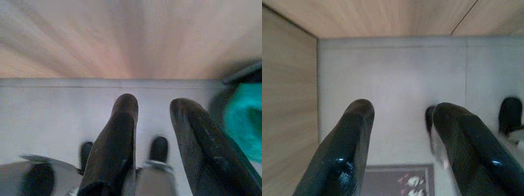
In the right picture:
Estimate the distance that separates the pale floor at 393,78 and the dark mat at 399,179. Report lengths in mm. Number only.
419
How far off is the point at 314,108 from the point at 512,17? Report lengths in mm. Number only.
706
How far off is the dark mat at 399,179 from whoever took this picture? Report lengths in mm. Number only.
682
What is the distance between the camera and the point at 477,57? Report lengths in mm. Number only.
631
How far into the scene is the pale floor at 393,78, counting from the camera? Report lengths in mm. Number only.
660
What's the z-distance of the point at 488,102 from the camera? Report lengths in mm. Number only.
636
Compute the depth of the point at 398,39 in camera coordinates. Report lengths in mm. Number only.
629
Depth reading at the point at 430,84? Report lengths in mm. Number only.
650
